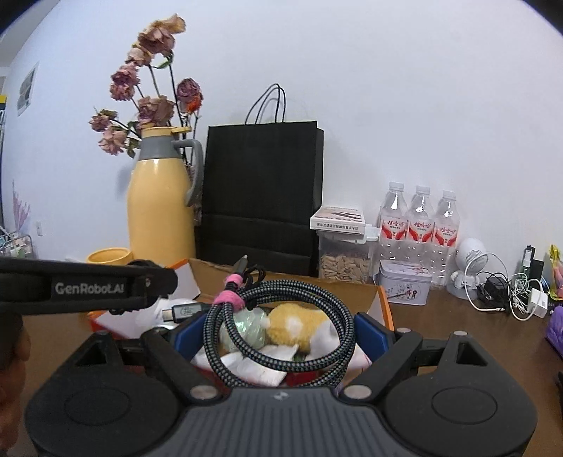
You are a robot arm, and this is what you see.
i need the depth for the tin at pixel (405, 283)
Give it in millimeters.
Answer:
454 mm
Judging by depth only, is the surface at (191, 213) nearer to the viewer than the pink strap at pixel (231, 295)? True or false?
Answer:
false
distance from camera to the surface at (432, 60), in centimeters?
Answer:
41.4 cm
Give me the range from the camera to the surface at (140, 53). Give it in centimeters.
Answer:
38.9 cm
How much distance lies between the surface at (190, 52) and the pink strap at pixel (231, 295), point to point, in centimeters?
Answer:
78.1 cm
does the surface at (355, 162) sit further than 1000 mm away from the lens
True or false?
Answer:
false
